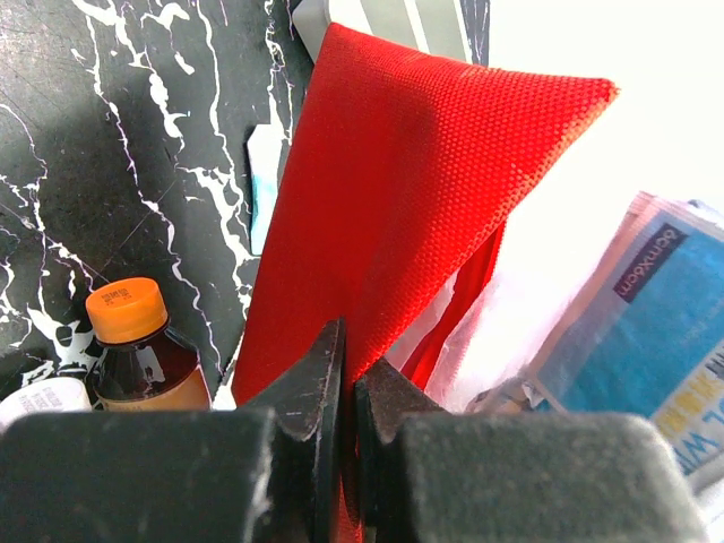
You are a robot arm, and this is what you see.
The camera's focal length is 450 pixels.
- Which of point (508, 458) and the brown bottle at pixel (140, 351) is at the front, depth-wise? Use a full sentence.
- Of point (508, 458) and the brown bottle at pixel (140, 351), the shallower in depth is point (508, 458).
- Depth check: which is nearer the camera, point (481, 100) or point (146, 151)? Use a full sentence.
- Looking at point (481, 100) and point (146, 151), what sits nearer the lens is point (481, 100).
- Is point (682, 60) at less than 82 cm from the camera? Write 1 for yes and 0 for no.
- 1
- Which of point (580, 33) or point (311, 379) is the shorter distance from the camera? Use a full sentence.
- Between point (580, 33) and point (311, 379), the one closer to the camera is point (311, 379).
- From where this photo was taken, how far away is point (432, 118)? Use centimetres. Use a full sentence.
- The camera is separated from point (432, 118) by 9.5 cm.
